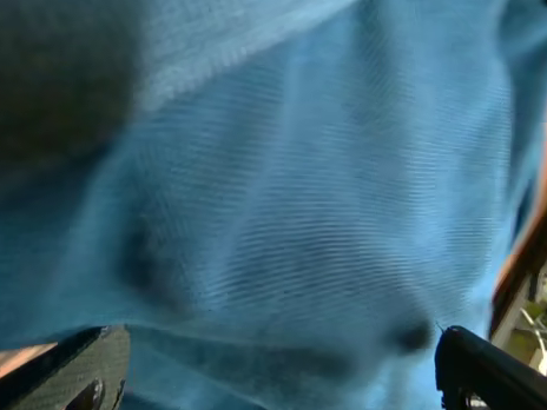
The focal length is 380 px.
1. How far does the camera sit from pixel (27,375) in centimeters? Round it.
7
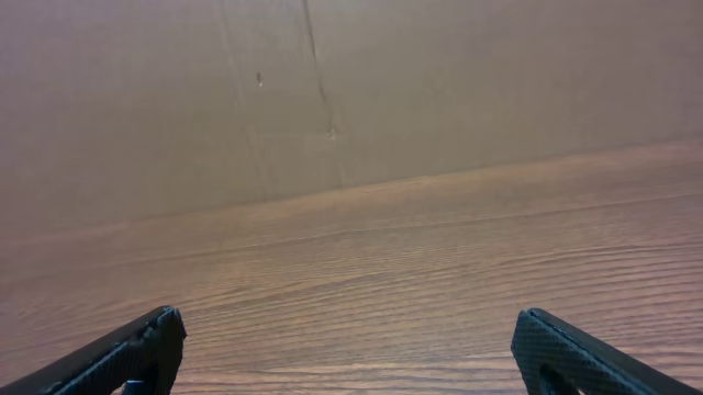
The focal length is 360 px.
2. How far does the camera sit from pixel (54,108) in centimeters? Round it.
63
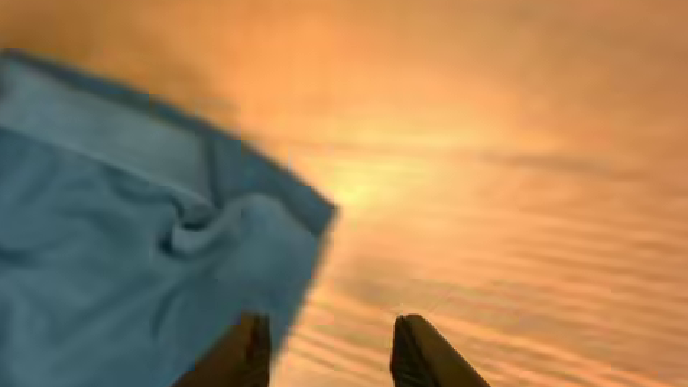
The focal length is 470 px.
3. How far does the camera sit from pixel (233,318) in centimeters? Round it.
30
